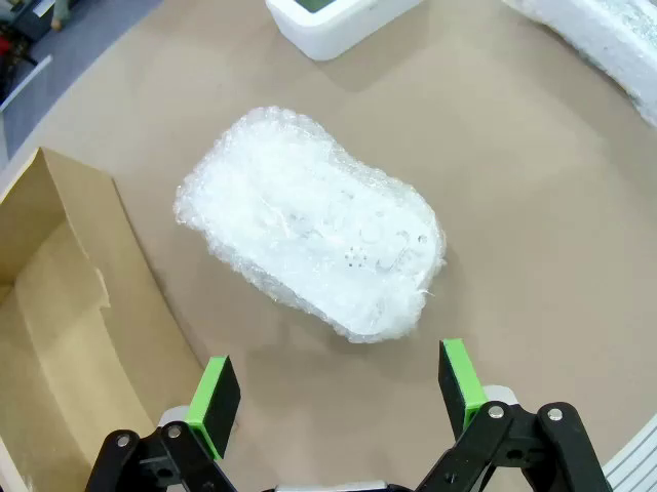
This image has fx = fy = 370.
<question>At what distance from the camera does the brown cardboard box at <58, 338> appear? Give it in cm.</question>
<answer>Approx. 28.2cm</answer>
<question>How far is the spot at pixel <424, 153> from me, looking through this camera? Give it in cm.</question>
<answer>Approx. 24.9cm</answer>
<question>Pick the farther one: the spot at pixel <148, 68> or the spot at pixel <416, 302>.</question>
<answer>The spot at pixel <148, 68></answer>
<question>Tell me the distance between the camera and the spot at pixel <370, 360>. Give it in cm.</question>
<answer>Approx. 24.1cm</answer>
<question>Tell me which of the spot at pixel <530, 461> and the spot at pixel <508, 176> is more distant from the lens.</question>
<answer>The spot at pixel <508, 176></answer>
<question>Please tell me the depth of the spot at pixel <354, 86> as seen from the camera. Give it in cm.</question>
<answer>Approx. 26.3cm</answer>
